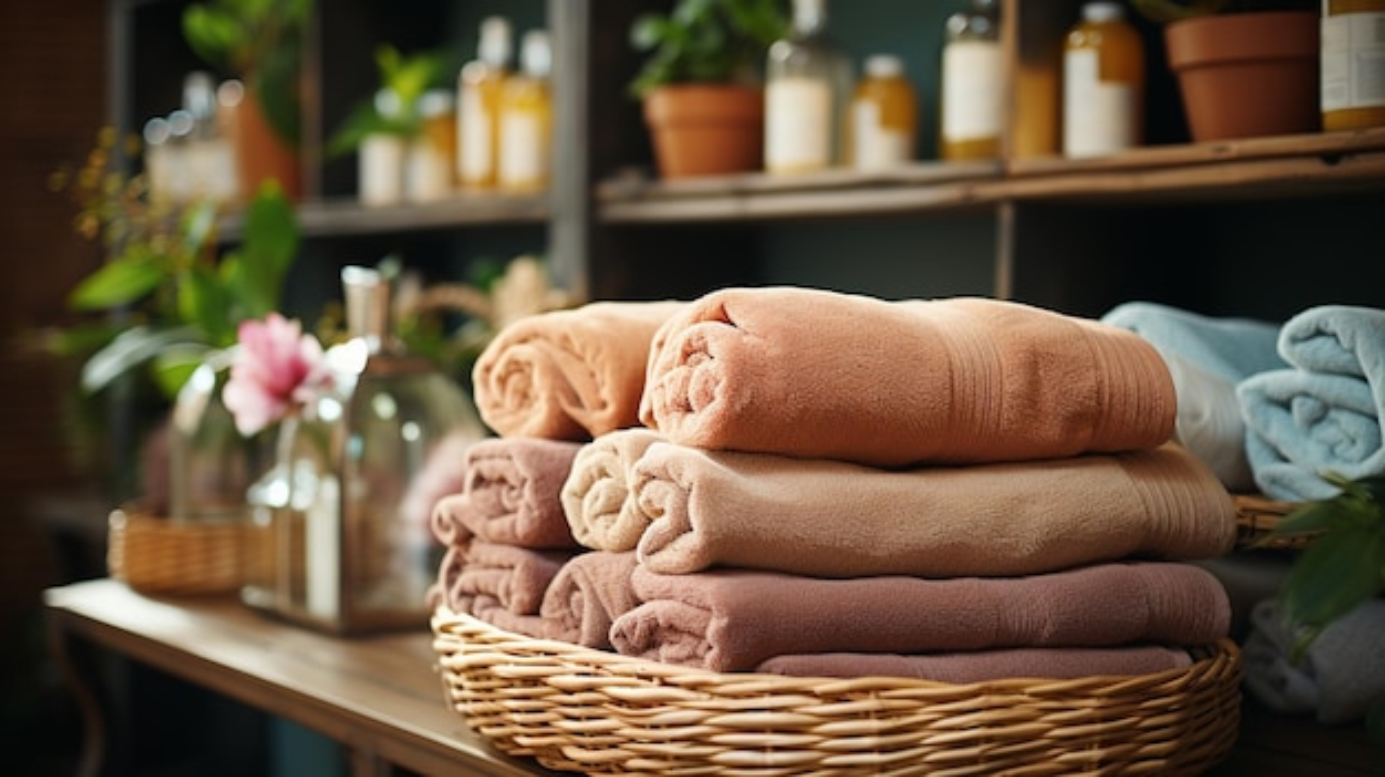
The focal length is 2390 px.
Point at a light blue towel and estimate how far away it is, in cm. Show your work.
Location: (1206, 377)
Opposite edges: (1178, 308), (1253, 490)
Apparent size = √((1253 - 1178)² + (490 - 308)²) = 197 px
Actual size ≈ 14.2 cm
Distance from the camera = focal length · actual size / apparent size = 2390 · 14.2 / 197 = 172.3 cm
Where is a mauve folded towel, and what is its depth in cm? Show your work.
Location: (912, 612)
Opposite edges: (611, 625), (1226, 603)
Apparent size = √((1226 - 611)² + (625 - 603)²) = 615 px
Actual size ≈ 37.5 cm
Distance from the camera = focal length · actual size / apparent size = 2390 · 37.5 / 615 = 145.7 cm
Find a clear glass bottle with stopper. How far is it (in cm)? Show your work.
Location: (361, 481)
Opposite edges: (335, 632), (388, 282)
Apparent size = √((388 - 335)² + (632 - 282)²) = 354 px
Actual size ≈ 29.6 cm
Distance from the camera = focal length · actual size / apparent size = 2390 · 29.6 / 354 = 199.8 cm
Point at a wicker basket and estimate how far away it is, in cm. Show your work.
Location: (175, 554)
Opposite edges: (107, 545), (244, 563)
Apparent size = √((244 - 107)² + (563 - 545)²) = 138 px
Actual size ≈ 12.7 cm
Distance from the camera = focal length · actual size / apparent size = 2390 · 12.7 / 138 = 219.9 cm
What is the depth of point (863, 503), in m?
1.454
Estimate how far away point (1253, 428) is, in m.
1.681
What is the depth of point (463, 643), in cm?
157.9
